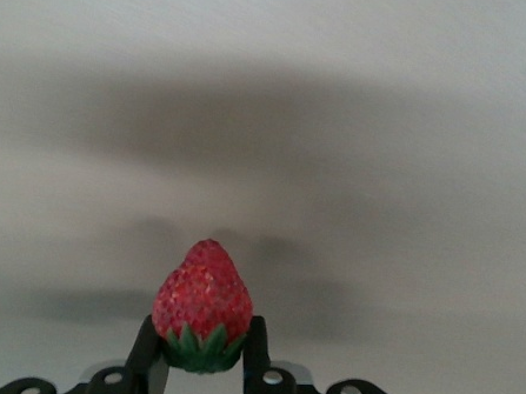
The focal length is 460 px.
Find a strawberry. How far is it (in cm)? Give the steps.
Location: (202, 304)
Opposite edges: (183, 368), (223, 249)
Span in the image = sqrt((223 - 183)**2 + (368 - 249)**2) = 126 px
True span ~ 3.8 cm
Distance = focal length * true span / span in the image = 460 * 3.8 / 126 = 13.9 cm
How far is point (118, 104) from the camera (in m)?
0.155
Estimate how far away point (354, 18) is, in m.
0.150
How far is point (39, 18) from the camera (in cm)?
14.6
